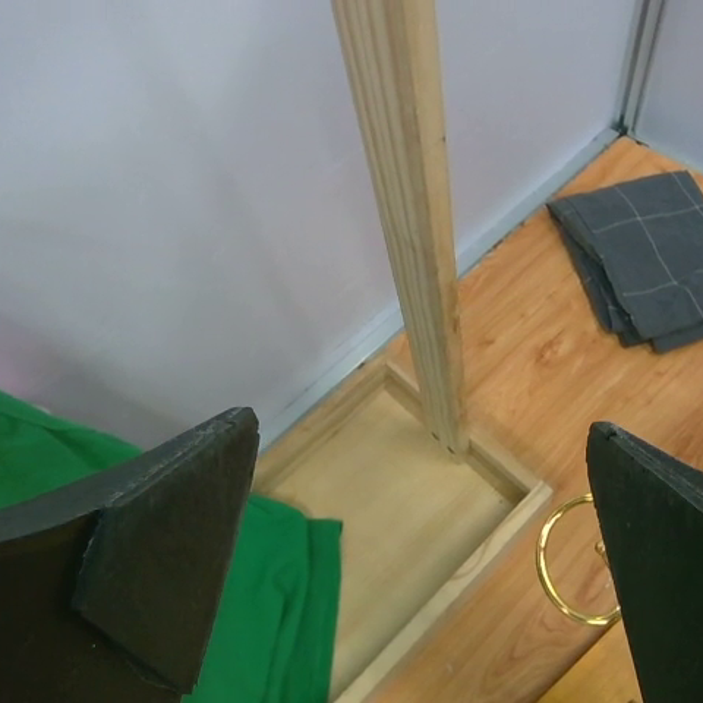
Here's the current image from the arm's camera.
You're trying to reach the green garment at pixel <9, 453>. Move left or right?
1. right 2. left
2
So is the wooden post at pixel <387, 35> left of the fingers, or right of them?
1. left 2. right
1
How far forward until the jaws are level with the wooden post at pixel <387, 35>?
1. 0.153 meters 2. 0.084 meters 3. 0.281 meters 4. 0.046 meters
1
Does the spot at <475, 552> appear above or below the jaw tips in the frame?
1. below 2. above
1
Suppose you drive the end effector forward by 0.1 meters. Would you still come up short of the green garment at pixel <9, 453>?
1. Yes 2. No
2
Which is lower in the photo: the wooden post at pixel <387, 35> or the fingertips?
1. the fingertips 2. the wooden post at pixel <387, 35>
1
